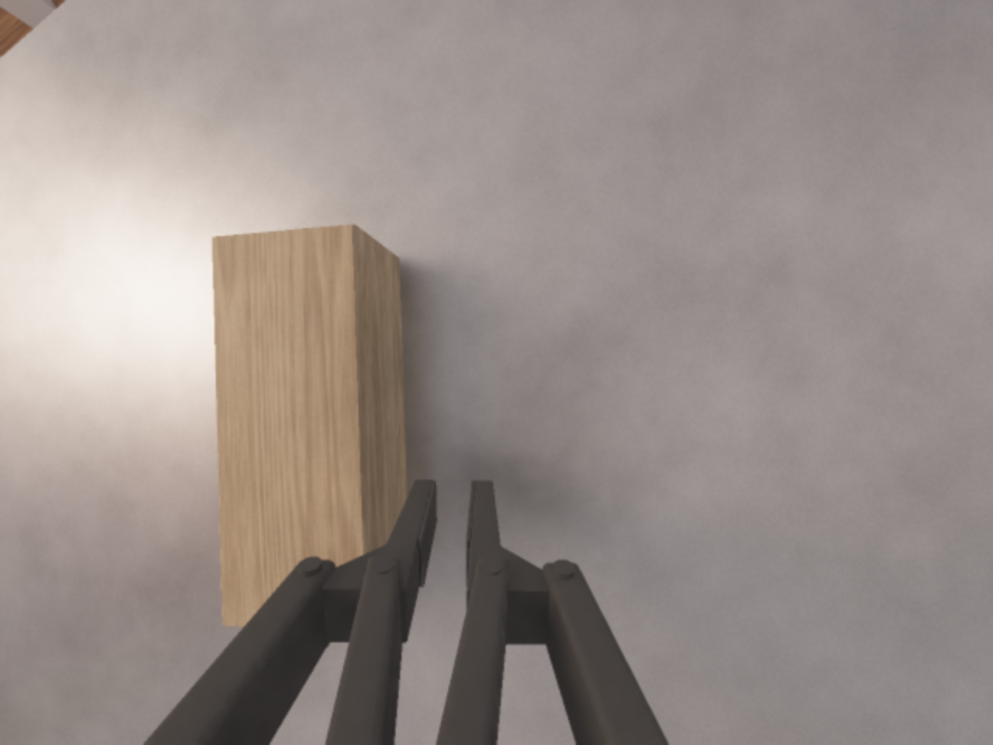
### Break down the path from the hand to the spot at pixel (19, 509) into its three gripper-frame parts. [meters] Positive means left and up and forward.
0.184, -0.033, 0.045

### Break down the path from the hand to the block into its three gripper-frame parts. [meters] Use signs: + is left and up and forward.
0.043, 0.029, 0.005

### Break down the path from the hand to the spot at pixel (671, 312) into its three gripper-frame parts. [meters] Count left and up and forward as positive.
-0.072, 0.050, 0.035

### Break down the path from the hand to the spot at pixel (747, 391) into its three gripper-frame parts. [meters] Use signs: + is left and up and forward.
-0.096, 0.026, 0.024

